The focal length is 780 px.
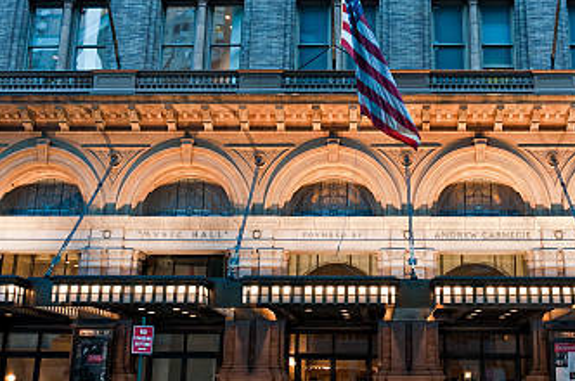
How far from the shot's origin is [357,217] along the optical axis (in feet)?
74.6

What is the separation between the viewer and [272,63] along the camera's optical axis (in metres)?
24.5

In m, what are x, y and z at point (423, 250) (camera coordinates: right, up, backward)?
(3.93, -1.72, -22.29)

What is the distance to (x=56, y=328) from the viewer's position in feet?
80.1

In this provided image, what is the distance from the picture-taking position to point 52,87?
2418 cm

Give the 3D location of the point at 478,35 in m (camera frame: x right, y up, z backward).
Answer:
(6.23, 5.04, -24.54)

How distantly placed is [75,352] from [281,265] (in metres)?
6.19

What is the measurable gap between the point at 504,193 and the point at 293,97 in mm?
7101

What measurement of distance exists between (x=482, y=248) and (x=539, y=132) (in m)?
3.90

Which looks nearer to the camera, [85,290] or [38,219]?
[85,290]

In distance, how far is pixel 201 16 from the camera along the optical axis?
84.4 ft

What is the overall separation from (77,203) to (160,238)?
3146 mm

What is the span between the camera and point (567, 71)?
22.0 meters

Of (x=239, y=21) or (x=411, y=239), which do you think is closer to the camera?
(x=411, y=239)

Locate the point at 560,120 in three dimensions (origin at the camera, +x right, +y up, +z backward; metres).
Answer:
(8.05, 2.05, -22.21)

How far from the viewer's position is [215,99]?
22564 millimetres

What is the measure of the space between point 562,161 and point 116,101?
13197 millimetres

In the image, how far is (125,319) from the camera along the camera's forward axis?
76.2ft

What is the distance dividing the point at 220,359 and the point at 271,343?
2065mm

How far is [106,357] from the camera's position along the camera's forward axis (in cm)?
2268

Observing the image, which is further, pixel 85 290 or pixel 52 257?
pixel 52 257
